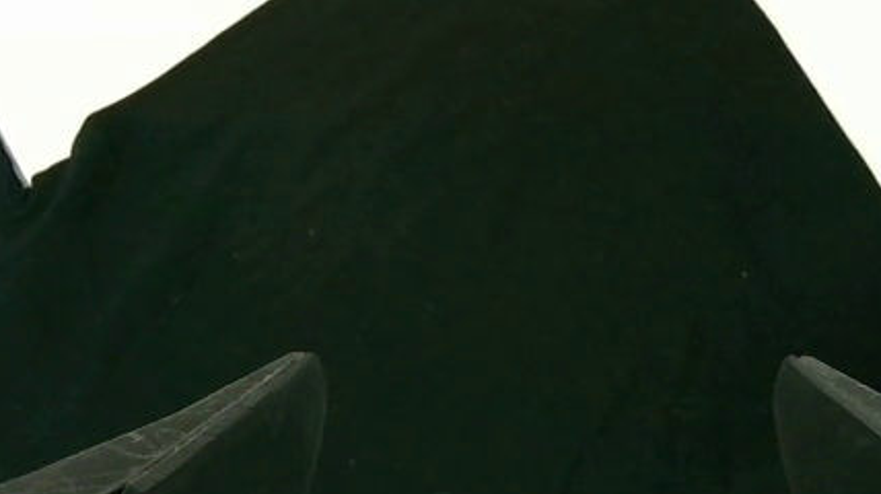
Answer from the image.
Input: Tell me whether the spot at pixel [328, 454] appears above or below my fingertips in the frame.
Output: below
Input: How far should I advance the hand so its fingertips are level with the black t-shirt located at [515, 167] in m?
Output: about 0.233 m
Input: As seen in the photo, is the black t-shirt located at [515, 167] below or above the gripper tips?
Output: above
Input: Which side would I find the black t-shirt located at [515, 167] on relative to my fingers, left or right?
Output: left
